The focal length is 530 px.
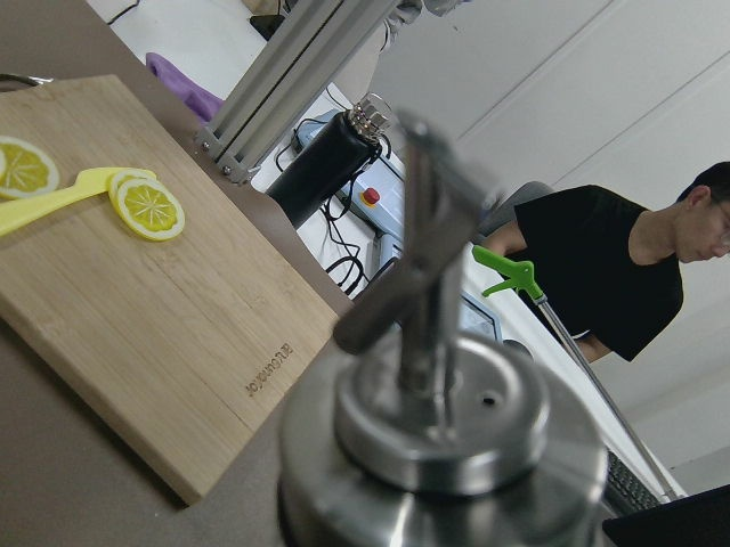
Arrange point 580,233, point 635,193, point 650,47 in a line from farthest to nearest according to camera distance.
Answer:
point 635,193 > point 650,47 > point 580,233

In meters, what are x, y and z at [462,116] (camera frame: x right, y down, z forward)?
(0.423, -0.684, 2.323)

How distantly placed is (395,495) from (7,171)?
0.36 meters

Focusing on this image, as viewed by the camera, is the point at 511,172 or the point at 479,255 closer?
the point at 479,255

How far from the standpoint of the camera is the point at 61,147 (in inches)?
16.27

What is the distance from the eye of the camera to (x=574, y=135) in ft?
7.21

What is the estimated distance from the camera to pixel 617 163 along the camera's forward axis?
85.96 inches

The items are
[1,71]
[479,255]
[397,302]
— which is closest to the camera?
[397,302]

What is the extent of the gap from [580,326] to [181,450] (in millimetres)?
1418

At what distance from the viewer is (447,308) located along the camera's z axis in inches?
6.15

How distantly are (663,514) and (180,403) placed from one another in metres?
0.55

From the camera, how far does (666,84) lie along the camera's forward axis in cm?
201.3

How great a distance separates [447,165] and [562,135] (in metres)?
2.29

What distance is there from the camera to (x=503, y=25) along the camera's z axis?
212.2cm

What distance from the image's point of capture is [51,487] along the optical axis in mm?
295

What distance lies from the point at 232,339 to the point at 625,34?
7.007 ft

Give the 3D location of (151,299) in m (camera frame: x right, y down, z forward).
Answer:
(-0.160, 0.020, 0.392)

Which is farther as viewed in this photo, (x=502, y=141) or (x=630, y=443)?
(x=502, y=141)

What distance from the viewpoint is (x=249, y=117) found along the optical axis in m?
0.52

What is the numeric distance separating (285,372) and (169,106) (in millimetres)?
314

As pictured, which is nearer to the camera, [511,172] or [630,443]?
[630,443]

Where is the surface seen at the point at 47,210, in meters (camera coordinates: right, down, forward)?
(-0.222, -0.043, 0.367)

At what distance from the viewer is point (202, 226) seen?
0.47 meters
